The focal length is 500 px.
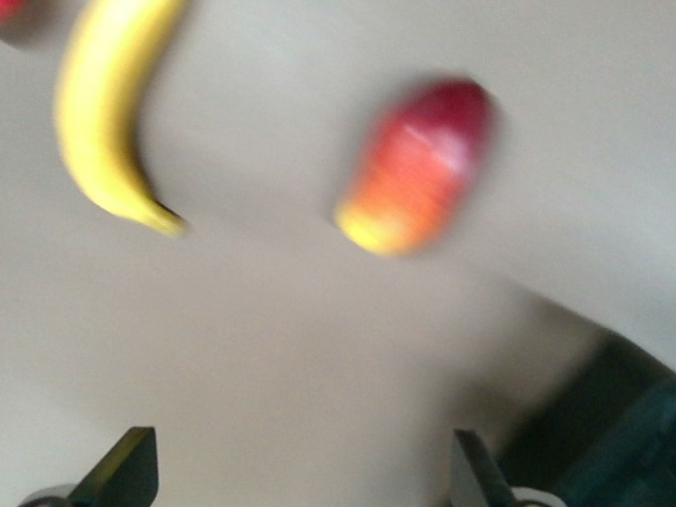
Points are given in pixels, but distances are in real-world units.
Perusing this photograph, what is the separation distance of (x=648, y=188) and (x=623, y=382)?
0.127m

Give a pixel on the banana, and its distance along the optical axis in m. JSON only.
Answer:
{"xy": [107, 90], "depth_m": 0.338}

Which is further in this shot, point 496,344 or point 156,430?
point 156,430

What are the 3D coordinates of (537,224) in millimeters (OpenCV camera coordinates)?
(135, -19, 337)

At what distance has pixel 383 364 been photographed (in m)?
0.378

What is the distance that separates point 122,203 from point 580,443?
1.109 feet

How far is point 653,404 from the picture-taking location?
0.832ft

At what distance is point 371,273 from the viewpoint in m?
0.364

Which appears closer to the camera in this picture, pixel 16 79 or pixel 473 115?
pixel 473 115

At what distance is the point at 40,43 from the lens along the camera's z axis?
0.371 m

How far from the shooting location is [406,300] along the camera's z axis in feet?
1.195

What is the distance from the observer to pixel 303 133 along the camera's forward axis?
352mm

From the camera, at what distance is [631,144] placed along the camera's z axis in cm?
31.8

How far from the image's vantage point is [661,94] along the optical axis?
0.309 metres

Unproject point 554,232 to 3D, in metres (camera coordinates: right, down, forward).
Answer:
(0.146, -0.014, 0.336)

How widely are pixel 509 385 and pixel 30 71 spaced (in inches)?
16.91

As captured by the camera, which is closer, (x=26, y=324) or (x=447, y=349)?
(x=447, y=349)

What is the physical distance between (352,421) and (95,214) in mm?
261
